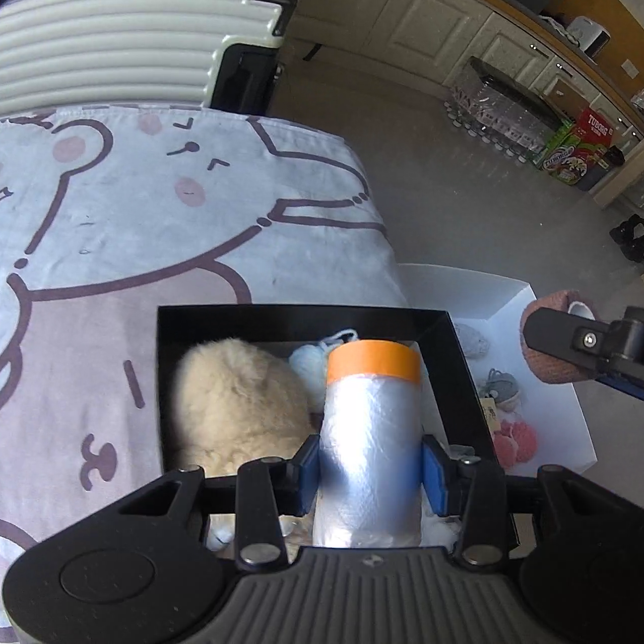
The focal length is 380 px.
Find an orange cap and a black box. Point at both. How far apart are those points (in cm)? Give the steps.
Orange cap: at (368, 356), depth ≈ 14.7 cm
Black box: at (278, 328), depth ≈ 23.5 cm
Gap in the image plane ≈ 6.1 cm
Depth gap = 23.5 - 14.7 = 8.8 cm
Total distance = sqrt(gap in the image plane^2 + depth gap^2) = sqrt(6.1^2 + 8.8^2) = 10.7 cm
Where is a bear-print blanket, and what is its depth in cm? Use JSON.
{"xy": [105, 215], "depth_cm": 25.6}
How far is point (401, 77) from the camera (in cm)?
108.8
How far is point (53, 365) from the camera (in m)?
0.19
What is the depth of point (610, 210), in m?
1.56
